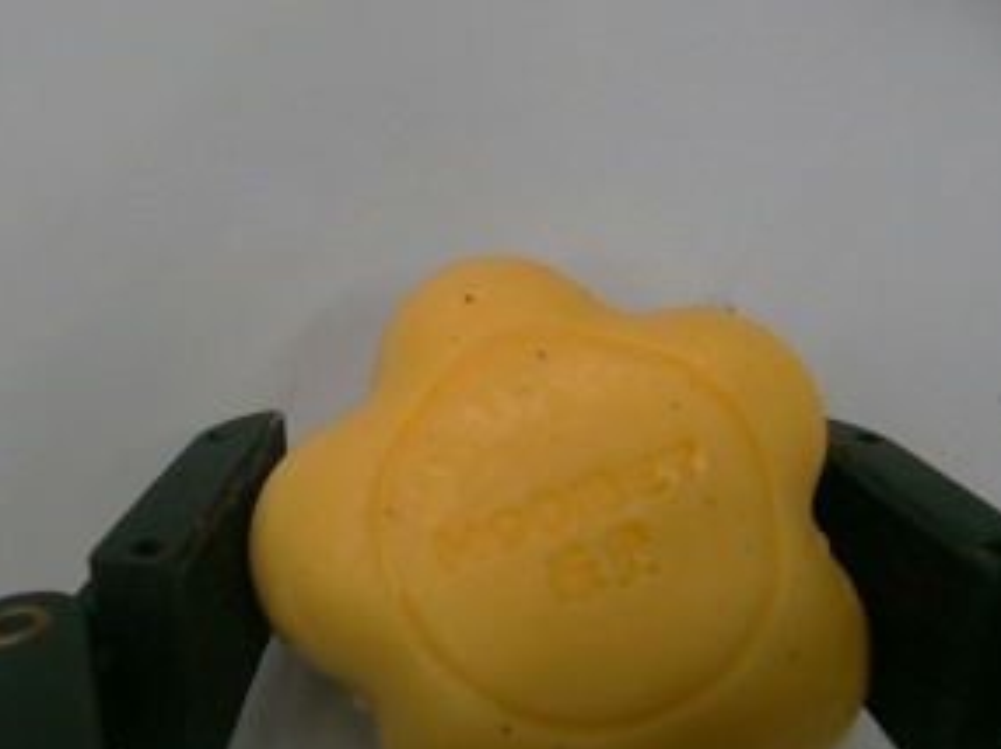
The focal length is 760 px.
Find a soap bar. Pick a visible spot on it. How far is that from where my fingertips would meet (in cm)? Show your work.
Where the fingertips would meet: at (516, 470), depth ≈ 11.4 cm
Soap bar: at (540, 565), depth ≈ 6.3 cm
Forward = object depth − fingertip depth = 6.3 − 11.4 = -5.1 cm
Right of the fingertips ≈ -0.2 cm
Down from the fingertips ≈ 0.5 cm
Total distance = √(forward² + right² + down²) = √((-5.1)² + (-0.2)² + 0.5²) = 5.1 cm
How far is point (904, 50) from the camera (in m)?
0.132
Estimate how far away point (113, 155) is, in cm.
12.5
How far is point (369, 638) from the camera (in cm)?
6.4
